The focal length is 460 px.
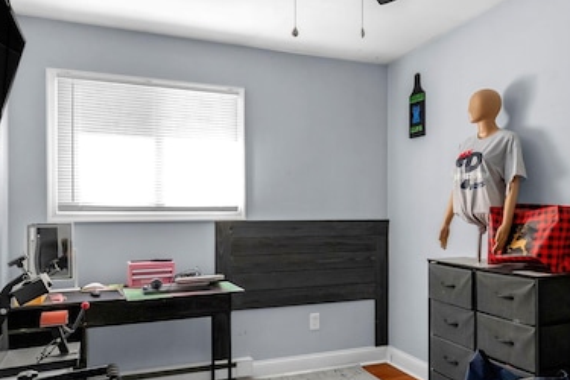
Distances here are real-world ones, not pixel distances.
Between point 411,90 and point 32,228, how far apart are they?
282 centimetres

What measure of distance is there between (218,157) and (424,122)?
156 centimetres

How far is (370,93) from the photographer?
390cm

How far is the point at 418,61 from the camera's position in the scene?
3.54 meters

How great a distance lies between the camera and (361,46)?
3507mm

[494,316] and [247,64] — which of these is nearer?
[494,316]

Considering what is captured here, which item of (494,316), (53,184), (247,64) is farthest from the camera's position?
(247,64)

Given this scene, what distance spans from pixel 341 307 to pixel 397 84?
189 centimetres

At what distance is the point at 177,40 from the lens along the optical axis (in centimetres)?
337

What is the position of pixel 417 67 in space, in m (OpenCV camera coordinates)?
(1.02, -0.93, 3.56)

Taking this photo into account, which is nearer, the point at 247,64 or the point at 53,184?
the point at 53,184

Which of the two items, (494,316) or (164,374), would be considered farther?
(164,374)

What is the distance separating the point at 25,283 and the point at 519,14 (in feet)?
9.44

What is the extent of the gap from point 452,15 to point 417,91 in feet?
2.10

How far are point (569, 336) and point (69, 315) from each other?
8.15 feet

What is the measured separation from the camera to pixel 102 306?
2.54 meters

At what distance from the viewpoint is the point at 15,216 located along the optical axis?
9.58 feet

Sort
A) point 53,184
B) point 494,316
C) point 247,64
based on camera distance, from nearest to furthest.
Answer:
point 494,316
point 53,184
point 247,64

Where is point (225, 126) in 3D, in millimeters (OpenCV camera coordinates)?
(-437, -460, 3438)

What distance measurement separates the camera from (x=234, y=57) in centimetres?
351

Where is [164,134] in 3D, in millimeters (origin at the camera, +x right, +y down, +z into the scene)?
(-847, -385, 3285)

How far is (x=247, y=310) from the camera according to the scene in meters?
3.40

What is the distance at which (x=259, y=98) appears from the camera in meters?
3.55
